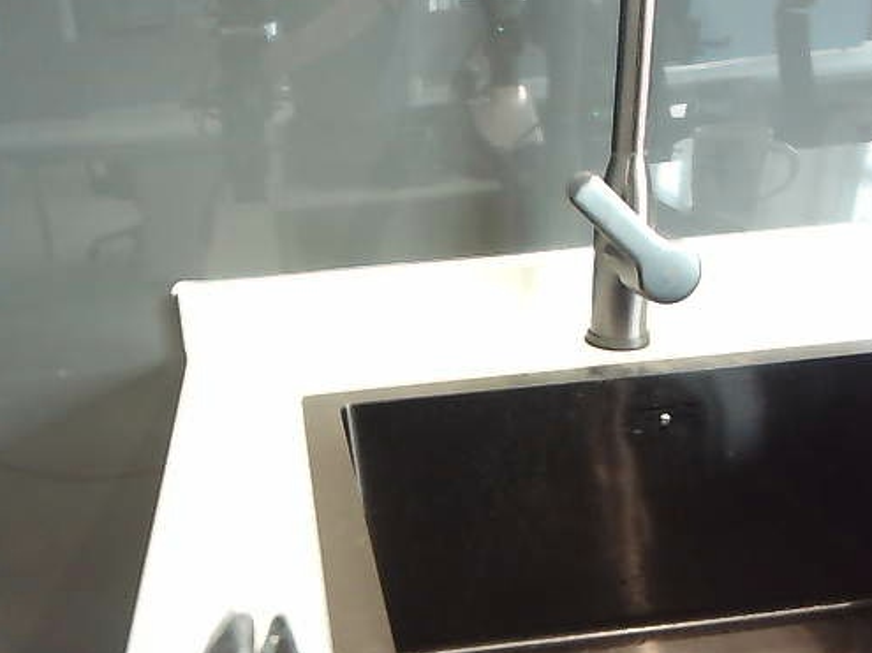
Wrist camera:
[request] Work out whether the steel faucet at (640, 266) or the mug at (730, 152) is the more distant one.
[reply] the mug
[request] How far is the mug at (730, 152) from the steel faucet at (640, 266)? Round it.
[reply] 20 cm
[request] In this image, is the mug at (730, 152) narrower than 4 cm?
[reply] no
